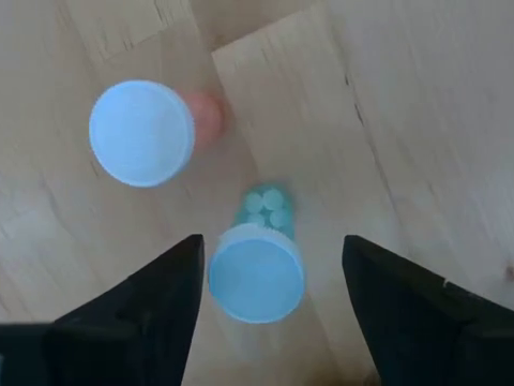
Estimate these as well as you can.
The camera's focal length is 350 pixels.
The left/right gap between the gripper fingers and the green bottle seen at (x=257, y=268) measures 0.7 centimeters to the left.
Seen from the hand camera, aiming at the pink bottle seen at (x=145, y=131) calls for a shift up.
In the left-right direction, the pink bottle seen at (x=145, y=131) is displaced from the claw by 3.4 centimeters to the left.
